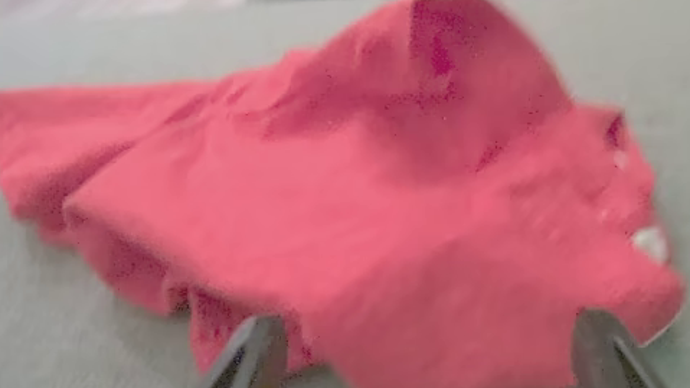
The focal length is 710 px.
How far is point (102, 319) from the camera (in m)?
0.26
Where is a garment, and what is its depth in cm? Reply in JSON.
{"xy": [360, 194], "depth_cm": 20.2}
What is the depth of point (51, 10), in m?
1.71
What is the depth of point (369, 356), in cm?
17.7
